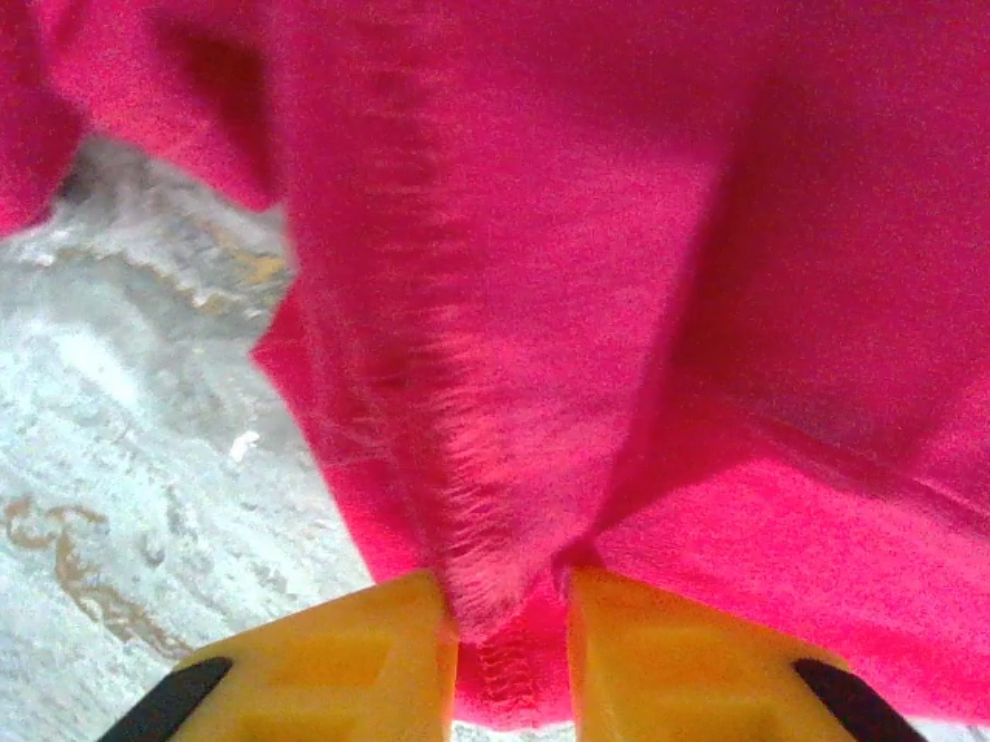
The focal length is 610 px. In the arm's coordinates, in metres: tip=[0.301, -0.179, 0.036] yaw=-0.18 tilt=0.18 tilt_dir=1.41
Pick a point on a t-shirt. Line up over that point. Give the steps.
T-shirt: pixel (619, 232)
Spot straight below the gripper: (511, 600)
Gap right in the image ~ 0.015 m
Gap up in the image ~ 0.055 m
Image right, in the arm's axes = (cos(yaw), sin(yaw)) = (cos(-0.18), sin(-0.18)) = (0.984, -0.179)
Image up, in the arm's axes = (-sin(yaw), cos(yaw)) = (0.179, 0.984)
Move = gap right * image right + gap up * image up = 0.015 * (0.984, -0.179) + 0.055 * (0.179, 0.984) = (0.025, 0.051) m
New position = tip + move = (0.301, -0.179) + (0.025, 0.051) = (0.326, -0.128) m
Distance to move = sqrt(0.025**2 + 0.051**2) = 0.057 m
Lined up to begin with (within 0.02 m)? 0.057 >= 0.02, so no
